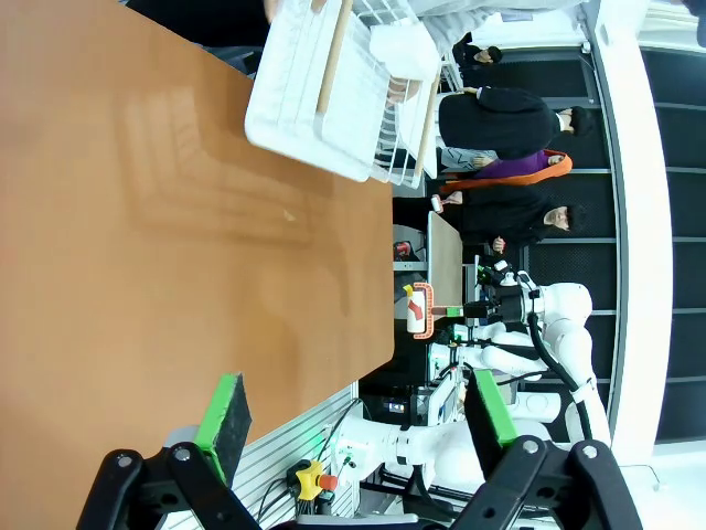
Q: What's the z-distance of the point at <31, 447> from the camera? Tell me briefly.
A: I'd say 0.252m.
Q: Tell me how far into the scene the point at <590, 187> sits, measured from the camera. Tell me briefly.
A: Approximately 3.223m.
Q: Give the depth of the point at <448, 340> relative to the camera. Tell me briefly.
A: 2.215m from the camera.
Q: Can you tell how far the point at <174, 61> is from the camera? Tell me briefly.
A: Estimated at 0.424m.
